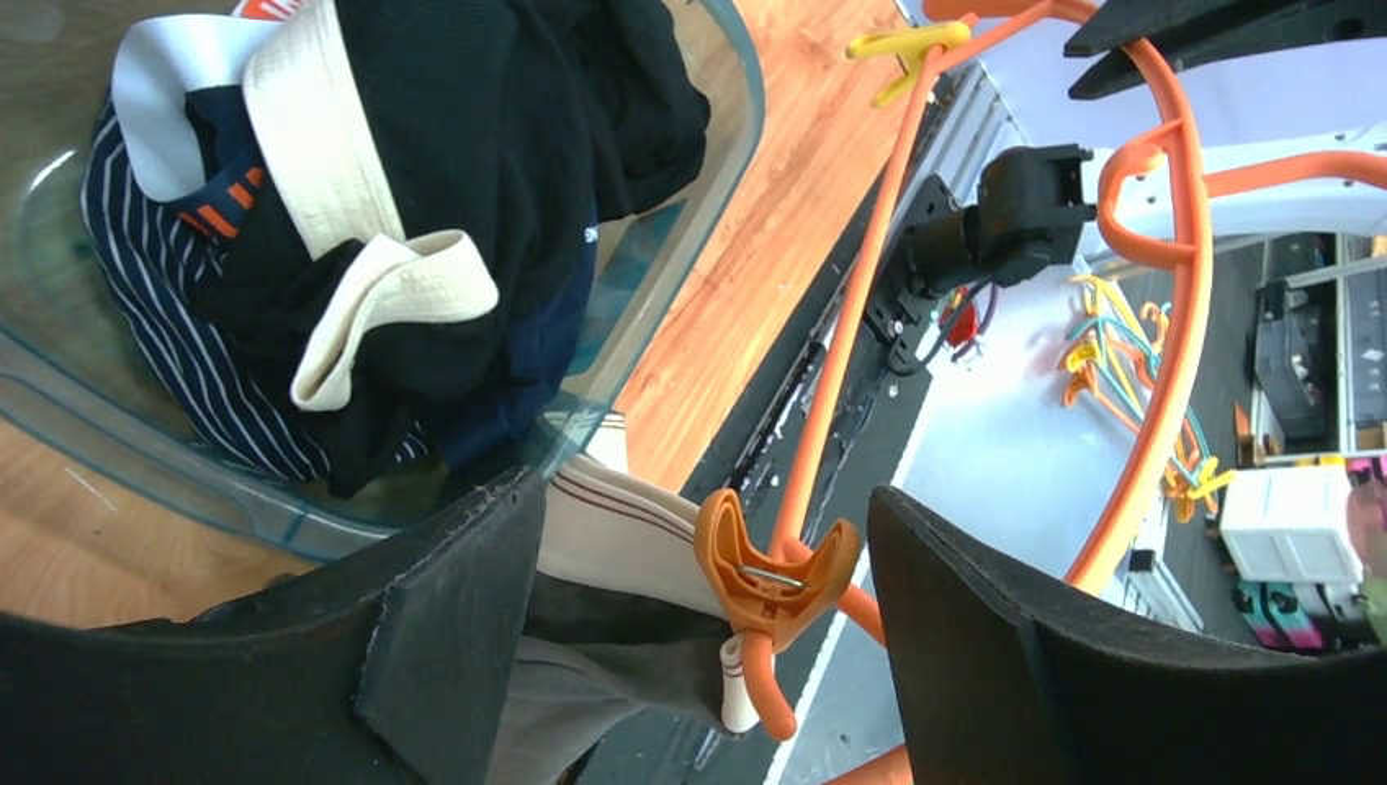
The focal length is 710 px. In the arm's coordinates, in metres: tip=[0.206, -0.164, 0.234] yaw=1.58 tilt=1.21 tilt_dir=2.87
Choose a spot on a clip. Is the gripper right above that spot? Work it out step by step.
Clip: pixel (772, 576)
Where the gripper would land: (565, 508)
Offset right in the image ≈ 0.019 m
Offset up in the image ≈ -0.018 m
Image right, in the arm's axes = (cos(yaw), sin(yaw)) = (cos(1.58), sin(1.58)) = (-0.009, 1.000)
Image up, in the arm's axes = (-sin(yaw), cos(yaw)) = (-1.000, -0.009)
Move = offset right × image right + offset up × image up = 0.019 × (-0.009, 1.000) + (-0.018) × (-1.000, -0.009) = (0.018, 0.019) m
Goal = tip + move = (0.206, -0.164) + (0.018, 0.019) = (0.224, -0.145) m
Length of the move = √(0.018² + 0.019²) = 0.026 m
Lined up (within 0.02 m)? 0.026 ≥ 0.02, so no
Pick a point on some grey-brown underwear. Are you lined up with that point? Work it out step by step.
Grey-brown underwear: pixel (630, 540)
Where the gripper would land: (565, 508)
Offset right in the image ≈ 0.013 m
Offset up in the image ≈ -0.009 m
Image right, in the arm's axes = (cos(yaw), sin(yaw)) = (cos(1.58), sin(1.58)) = (-0.009, 1.000)
Image up, in the arm's axes = (-sin(yaw), cos(yaw)) = (-1.000, -0.009)
Move = offset right × image right + offset up × image up = 0.013 × (-0.009, 1.000) + (-0.009) × (-1.000, -0.009) = (0.009, 0.013) m
Goal = tip + move = (0.206, -0.164) + (0.009, 0.013) = (0.215, -0.151) m
Length of the move = √(0.009² + 0.013²) = 0.016 m
Lined up (within 0.02 m)? 0.016 < 0.02, so yes
